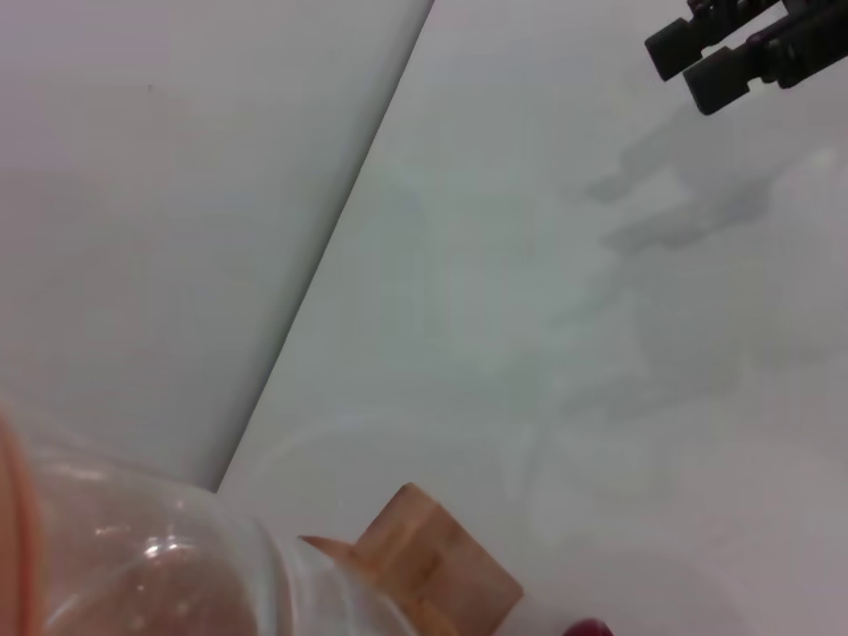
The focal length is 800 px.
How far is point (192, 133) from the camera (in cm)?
39.7
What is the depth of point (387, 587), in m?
0.252
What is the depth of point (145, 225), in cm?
38.0
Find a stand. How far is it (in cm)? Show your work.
Location: (437, 563)
Endpoints: (389, 597), (453, 517)
Apparent span = sqrt((453 - 389)**2 + (597 - 517)**2) = 102 px
True span ~ 3.2 cm
Depth = focal length * true span / apparent span = 800 * 3.2 / 102 = 25.1 cm
